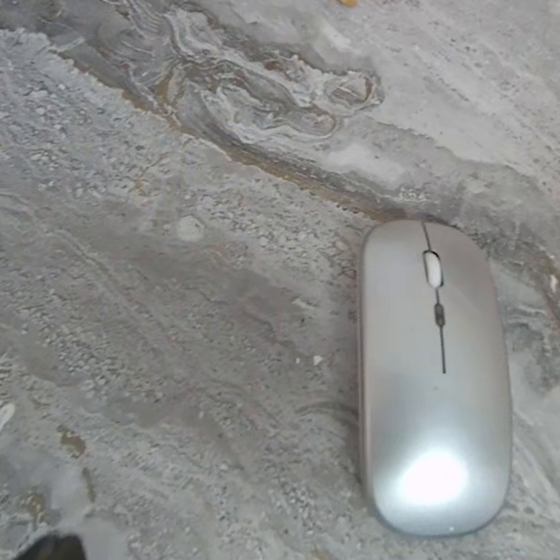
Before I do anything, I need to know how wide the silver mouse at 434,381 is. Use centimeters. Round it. 5
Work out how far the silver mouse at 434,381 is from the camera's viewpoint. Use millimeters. 205
